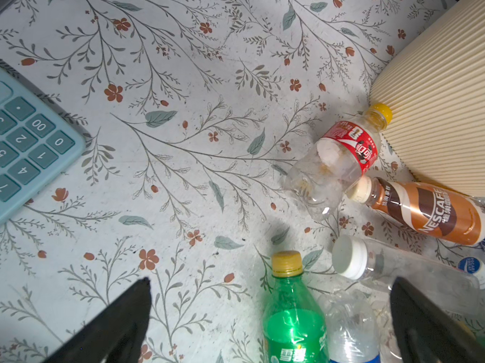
Vertically, in the gripper's view, how far is the green bottle at (x=294, y=327) from the jaws' center line? Spell it out. -> down thirteen centimetres
Estimate how far from the lens the green bottle at (x=294, y=327) is. Spell it out. -> twenty-one centimetres
Find the distance between the yellow cap at (x=287, y=263) and the camera. Spell it out. -> twenty-three centimetres
How far the fingers are from the blue calculator at (x=0, y=143)? Spell it out. -> twenty-six centimetres
Does reaching the brown Nescafe bottle at (x=442, y=213) mean moving the hand left or right? -> right
How deep is the brown Nescafe bottle at (x=442, y=213) relative to the fingertips, in the gripper's pointing direction? Spell it out. -> fifteen centimetres
Find the left/right offset of the green bottle at (x=294, y=327) relative to the tips of the gripper. Spell it out. -> right two centimetres
Looking at this frame, should the TCP go left to align with the yellow cap at (x=287, y=263)? (yes/no) -> no
